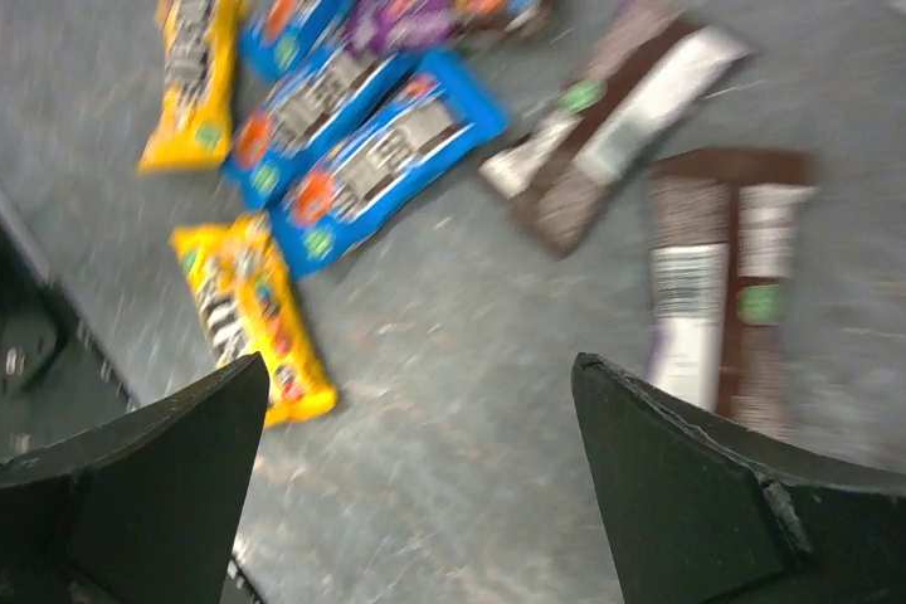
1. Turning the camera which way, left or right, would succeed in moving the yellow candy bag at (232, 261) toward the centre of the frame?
Left.
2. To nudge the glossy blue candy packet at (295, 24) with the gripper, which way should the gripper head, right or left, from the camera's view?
Left.
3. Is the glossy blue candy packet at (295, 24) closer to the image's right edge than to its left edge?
No.
